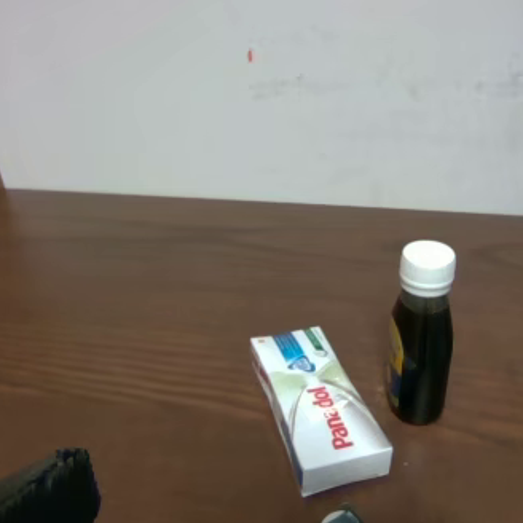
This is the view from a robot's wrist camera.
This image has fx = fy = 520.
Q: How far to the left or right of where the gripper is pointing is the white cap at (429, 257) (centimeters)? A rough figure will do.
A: Best guess: 5cm to the right.
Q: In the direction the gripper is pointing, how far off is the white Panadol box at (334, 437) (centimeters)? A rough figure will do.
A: Something like 14cm.
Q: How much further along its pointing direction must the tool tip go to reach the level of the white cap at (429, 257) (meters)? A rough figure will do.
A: Roughly 0.18m ahead of the tips.
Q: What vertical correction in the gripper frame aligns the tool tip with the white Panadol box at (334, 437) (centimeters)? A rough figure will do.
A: Shift 12cm down.
